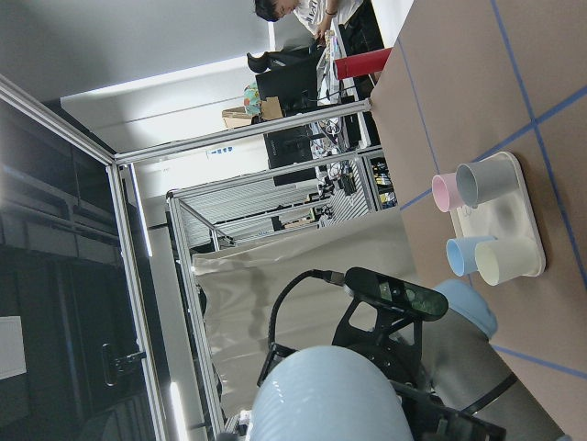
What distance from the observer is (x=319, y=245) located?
196.8cm

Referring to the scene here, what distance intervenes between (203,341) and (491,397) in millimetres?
1718

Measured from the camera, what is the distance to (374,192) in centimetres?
207.8

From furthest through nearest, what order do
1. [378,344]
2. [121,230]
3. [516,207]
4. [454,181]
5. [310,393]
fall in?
[121,230], [454,181], [516,207], [378,344], [310,393]

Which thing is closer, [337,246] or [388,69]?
[388,69]

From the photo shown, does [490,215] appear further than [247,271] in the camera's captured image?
No

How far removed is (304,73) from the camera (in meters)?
2.232

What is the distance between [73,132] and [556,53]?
1.113 meters

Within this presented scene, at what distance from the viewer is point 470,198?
0.752 meters

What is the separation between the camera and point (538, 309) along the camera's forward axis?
0.748 metres

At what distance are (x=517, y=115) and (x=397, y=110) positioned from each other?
22.58 inches

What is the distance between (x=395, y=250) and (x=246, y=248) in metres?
0.699

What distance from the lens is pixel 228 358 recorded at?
6.375 feet

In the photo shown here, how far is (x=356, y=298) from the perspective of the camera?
0.361 m

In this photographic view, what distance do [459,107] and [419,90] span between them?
0.667ft

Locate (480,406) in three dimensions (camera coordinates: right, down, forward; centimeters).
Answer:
(17.0, 17.2, 38.8)

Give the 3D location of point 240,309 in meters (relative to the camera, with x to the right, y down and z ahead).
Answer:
(-0.253, 0.423, 1.993)

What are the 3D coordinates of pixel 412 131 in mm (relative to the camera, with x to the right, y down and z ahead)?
(321, -238, 1159)

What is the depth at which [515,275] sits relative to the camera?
707 mm

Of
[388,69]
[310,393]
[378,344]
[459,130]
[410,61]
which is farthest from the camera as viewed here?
[388,69]

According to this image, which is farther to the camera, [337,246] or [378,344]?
[337,246]

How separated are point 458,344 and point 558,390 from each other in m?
0.478

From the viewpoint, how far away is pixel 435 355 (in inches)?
16.65
